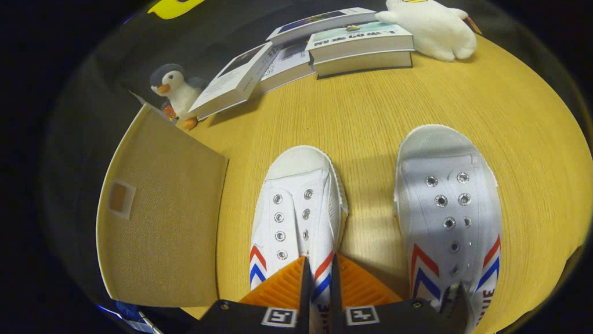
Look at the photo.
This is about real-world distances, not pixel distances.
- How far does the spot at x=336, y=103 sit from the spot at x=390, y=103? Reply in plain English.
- Somewhere around 0.079 m.
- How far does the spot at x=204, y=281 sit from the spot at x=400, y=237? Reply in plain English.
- Somewhere around 0.251 m.
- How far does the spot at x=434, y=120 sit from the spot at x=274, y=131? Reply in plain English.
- Somewhere around 0.227 m.
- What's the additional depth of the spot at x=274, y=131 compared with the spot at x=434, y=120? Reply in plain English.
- The spot at x=274, y=131 sits 0.120 m further back.
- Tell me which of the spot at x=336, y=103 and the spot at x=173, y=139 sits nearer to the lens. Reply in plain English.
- That would be the spot at x=173, y=139.
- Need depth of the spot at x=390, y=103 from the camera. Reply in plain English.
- Maybe 0.215 m.
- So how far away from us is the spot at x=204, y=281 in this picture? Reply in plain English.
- Maybe 0.191 m.
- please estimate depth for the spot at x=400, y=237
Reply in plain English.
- Maybe 0.144 m.
